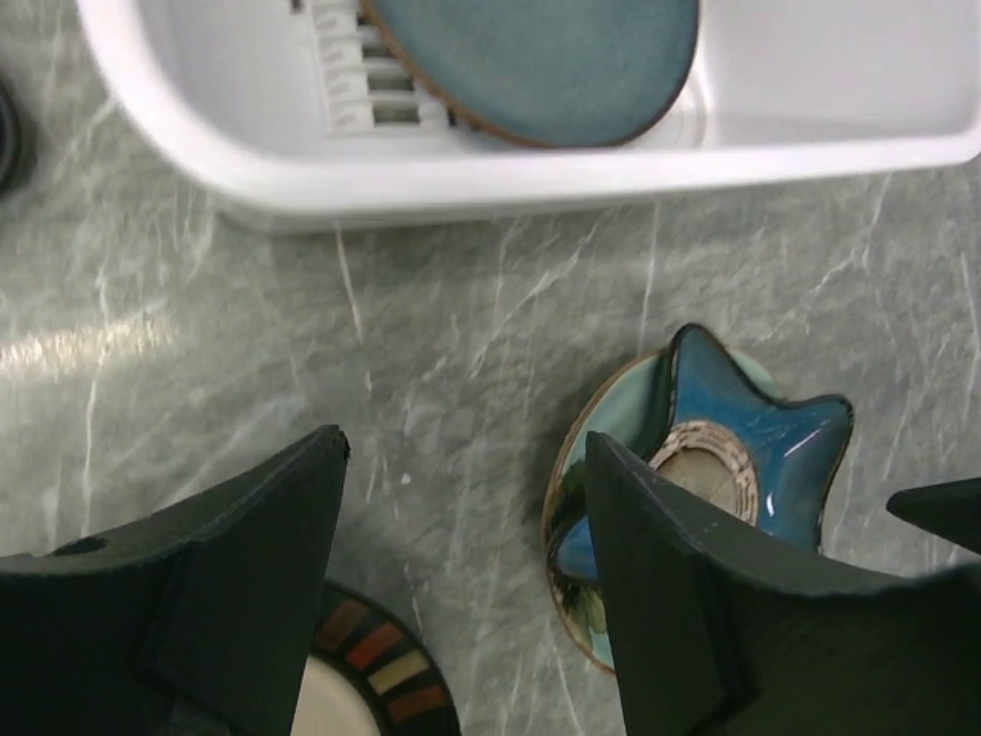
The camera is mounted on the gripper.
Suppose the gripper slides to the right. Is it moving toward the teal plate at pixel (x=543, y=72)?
yes
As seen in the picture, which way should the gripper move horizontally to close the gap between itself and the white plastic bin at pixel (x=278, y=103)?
left
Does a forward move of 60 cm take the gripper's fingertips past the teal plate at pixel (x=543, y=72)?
yes
